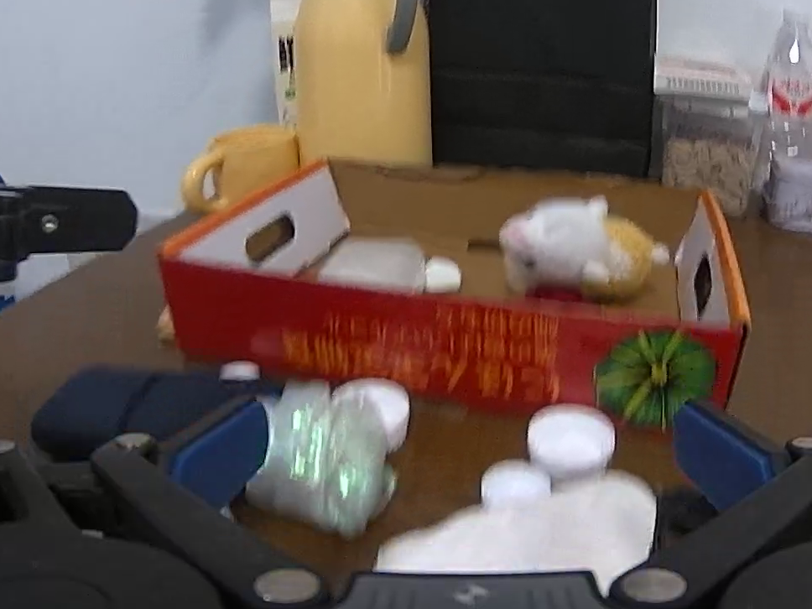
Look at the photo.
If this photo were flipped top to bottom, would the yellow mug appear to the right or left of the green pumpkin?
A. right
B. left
B.
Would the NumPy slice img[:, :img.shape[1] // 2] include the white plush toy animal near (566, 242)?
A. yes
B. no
B.
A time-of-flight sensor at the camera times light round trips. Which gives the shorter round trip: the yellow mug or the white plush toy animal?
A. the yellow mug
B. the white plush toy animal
B.
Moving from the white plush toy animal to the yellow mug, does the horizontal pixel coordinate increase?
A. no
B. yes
A.
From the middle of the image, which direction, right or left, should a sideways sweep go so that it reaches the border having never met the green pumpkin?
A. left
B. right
A.
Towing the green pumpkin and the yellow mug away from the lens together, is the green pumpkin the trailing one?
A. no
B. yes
B.
